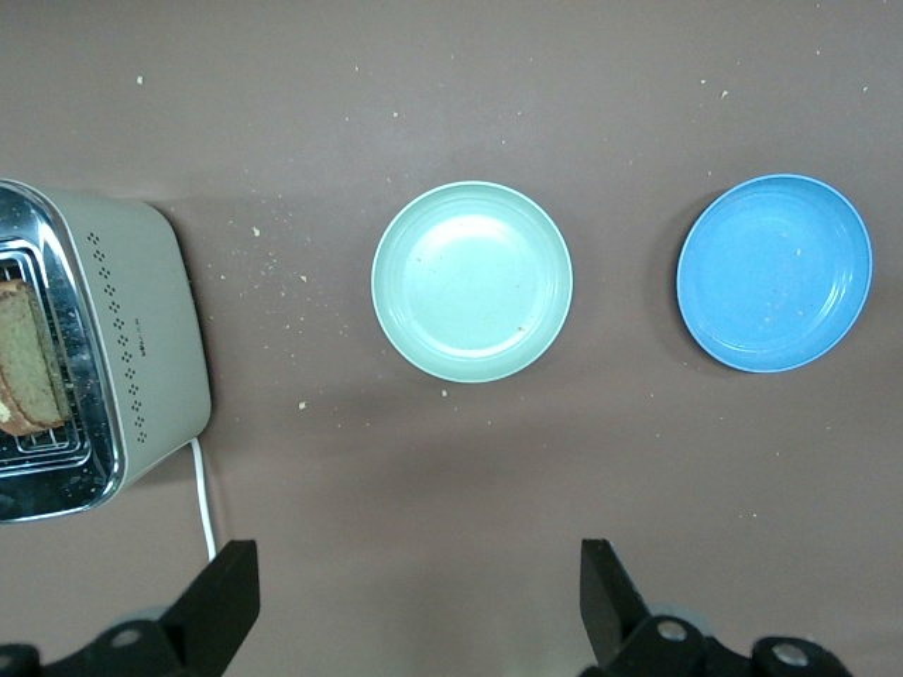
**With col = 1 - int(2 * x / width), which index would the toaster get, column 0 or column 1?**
column 1

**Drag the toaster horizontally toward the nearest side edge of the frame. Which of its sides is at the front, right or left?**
left

